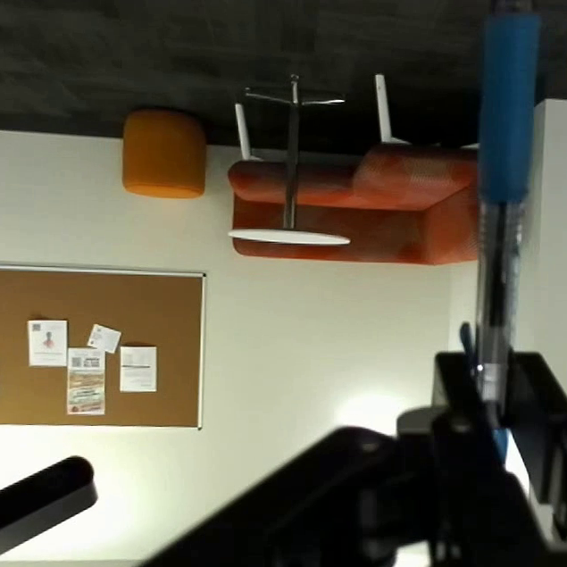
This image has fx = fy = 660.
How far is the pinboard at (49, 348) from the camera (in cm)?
495.6
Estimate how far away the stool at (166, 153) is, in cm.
428.2
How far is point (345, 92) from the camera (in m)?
3.51
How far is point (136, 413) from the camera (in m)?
5.03
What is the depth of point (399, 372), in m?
5.19
